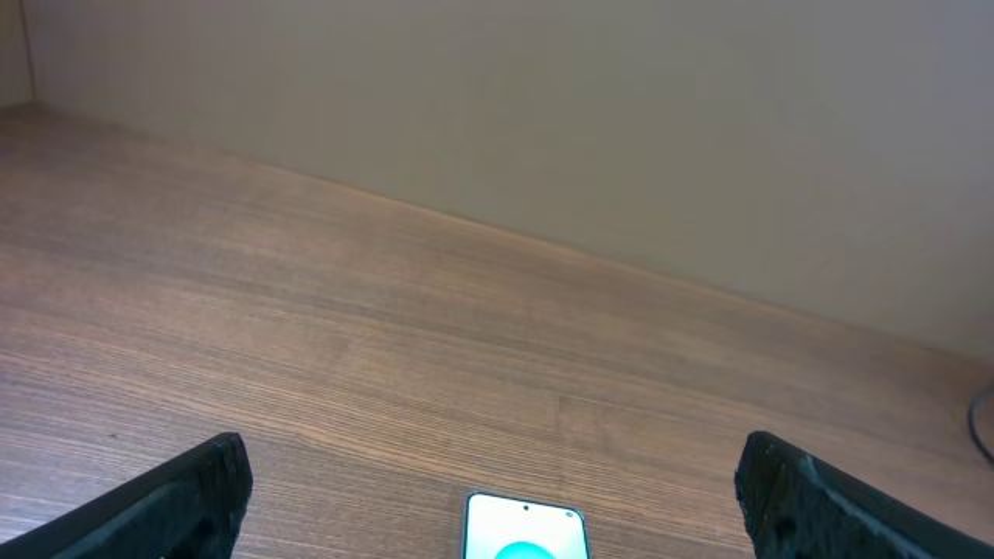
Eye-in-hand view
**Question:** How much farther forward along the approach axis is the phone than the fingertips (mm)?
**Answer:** 114 millimetres

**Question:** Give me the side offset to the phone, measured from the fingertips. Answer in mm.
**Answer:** 10 millimetres to the right

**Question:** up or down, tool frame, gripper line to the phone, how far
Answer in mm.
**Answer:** 168 millimetres down

